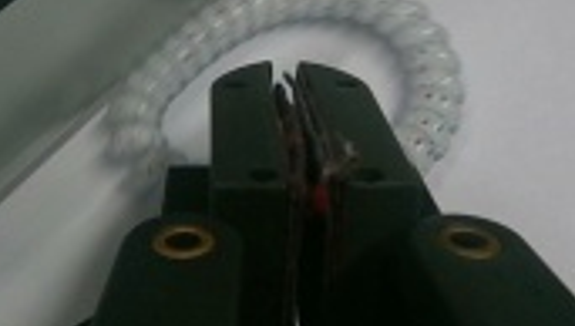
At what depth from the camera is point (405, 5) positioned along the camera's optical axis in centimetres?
14.1

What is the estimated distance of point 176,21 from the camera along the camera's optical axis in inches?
4.86

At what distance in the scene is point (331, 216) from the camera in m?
0.079

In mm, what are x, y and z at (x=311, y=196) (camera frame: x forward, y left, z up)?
(83, -2, -4)

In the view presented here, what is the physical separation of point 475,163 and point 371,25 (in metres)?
0.032

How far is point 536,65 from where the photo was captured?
0.140 meters

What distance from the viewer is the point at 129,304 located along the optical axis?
0.209ft

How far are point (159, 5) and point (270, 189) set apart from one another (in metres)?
0.048

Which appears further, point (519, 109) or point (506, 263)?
point (519, 109)

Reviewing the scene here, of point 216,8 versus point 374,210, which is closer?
point 374,210

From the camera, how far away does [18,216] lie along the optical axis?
112 millimetres

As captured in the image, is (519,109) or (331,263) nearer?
(331,263)

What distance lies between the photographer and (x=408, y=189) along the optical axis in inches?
3.06

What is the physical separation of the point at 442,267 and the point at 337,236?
1.2cm

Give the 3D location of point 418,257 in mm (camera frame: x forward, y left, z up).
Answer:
(73, -12, -9)

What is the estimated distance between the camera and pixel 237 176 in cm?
7.8
